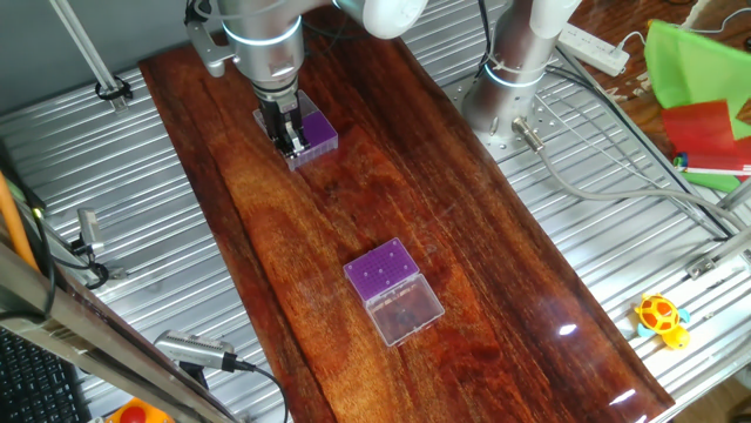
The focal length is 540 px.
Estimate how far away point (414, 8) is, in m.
0.645
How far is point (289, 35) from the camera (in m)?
0.690
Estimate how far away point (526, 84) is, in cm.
107.7
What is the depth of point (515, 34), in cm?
97.8
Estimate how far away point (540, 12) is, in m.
0.899
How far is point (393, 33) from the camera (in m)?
0.655
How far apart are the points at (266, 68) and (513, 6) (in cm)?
48.2
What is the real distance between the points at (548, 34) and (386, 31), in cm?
44.9
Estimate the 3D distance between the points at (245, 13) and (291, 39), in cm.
7.7
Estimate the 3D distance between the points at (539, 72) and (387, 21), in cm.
53.3
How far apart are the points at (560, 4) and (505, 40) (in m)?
0.131
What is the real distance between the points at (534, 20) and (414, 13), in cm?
36.6
